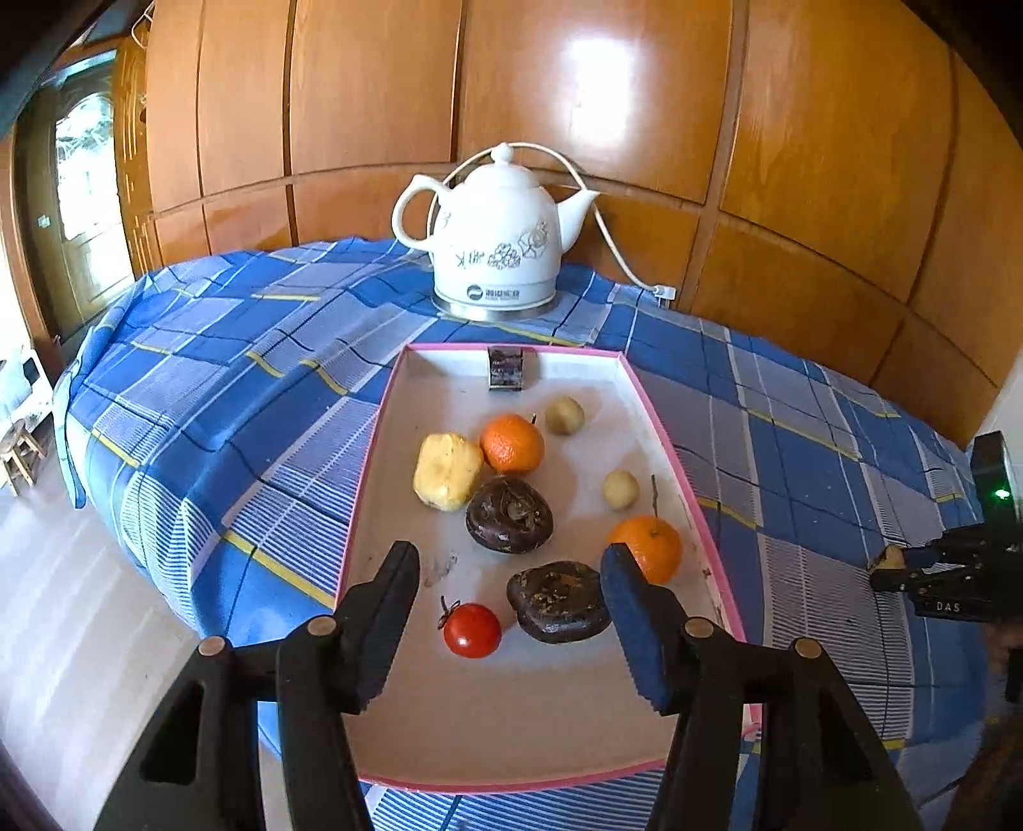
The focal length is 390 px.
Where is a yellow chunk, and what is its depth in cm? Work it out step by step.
Position in the image: (449, 463)
Edge pixels: (435, 507), (458, 434)
Apparent size = √((458 − 435)² + (507 − 434)²) = 77 px
Real size ≈ 4.5 cm
Distance = focal length × real size / apparent size = 390 × 4.5 / 77 = 22.8 cm
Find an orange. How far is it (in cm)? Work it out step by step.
Position in the image: (513, 445)
Edge pixels: (501, 415), (523, 474)
Apparent size = √((523 − 501)² + (474 − 415)²) = 63 px
Real size ≈ 3.8 cm
Distance = focal length × real size / apparent size = 390 × 3.8 / 63 = 23.5 cm
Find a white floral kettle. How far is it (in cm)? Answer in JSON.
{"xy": [499, 240], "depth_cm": 36.1}
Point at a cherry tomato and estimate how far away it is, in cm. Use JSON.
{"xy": [470, 627], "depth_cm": 15.7}
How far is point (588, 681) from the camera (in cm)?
16.1
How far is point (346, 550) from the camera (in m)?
0.171
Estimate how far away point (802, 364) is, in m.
0.444
